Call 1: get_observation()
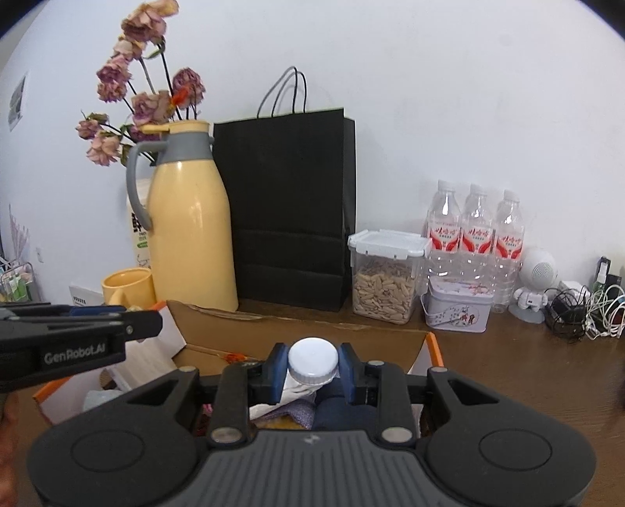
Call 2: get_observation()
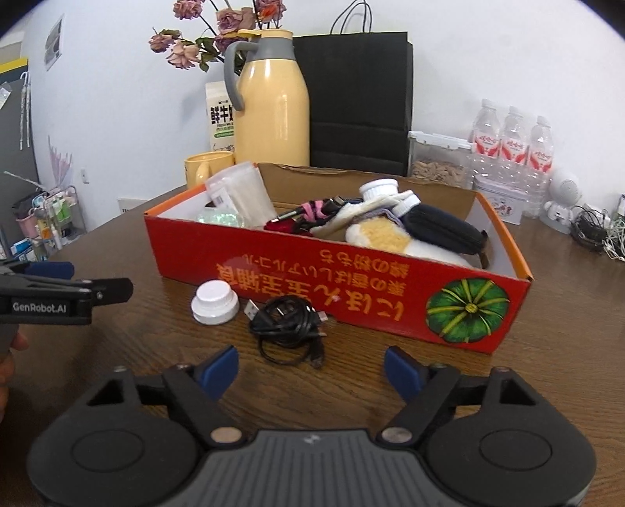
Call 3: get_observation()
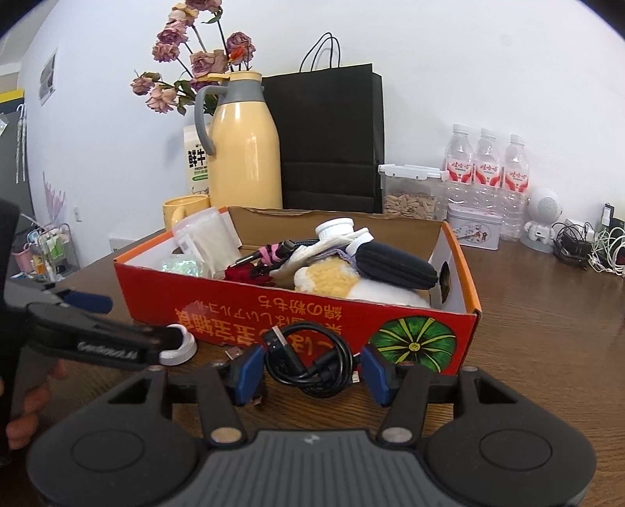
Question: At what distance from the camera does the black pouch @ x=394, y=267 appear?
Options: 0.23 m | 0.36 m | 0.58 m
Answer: 0.23 m

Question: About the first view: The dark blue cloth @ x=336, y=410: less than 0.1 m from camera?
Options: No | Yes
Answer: No

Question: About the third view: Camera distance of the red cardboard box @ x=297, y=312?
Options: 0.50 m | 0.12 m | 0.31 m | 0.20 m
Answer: 0.20 m

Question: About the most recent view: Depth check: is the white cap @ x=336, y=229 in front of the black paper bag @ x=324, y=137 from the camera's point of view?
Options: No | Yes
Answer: Yes

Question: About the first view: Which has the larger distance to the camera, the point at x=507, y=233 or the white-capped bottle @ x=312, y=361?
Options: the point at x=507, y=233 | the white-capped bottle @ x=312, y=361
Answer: the point at x=507, y=233

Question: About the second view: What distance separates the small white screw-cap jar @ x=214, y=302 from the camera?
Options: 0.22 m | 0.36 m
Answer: 0.22 m

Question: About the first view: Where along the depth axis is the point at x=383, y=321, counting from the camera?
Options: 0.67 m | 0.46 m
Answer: 0.46 m

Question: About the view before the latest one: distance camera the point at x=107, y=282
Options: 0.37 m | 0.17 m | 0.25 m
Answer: 0.17 m

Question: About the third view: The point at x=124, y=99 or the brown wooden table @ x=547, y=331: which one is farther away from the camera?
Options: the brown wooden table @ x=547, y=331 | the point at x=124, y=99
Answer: the point at x=124, y=99

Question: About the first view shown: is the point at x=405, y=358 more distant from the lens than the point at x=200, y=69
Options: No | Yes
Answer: No

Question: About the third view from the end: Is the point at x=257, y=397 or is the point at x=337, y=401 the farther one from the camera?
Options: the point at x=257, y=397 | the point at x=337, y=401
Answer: the point at x=337, y=401

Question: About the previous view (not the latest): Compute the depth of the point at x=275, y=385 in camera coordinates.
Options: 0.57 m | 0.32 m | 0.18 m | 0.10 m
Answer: 0.18 m

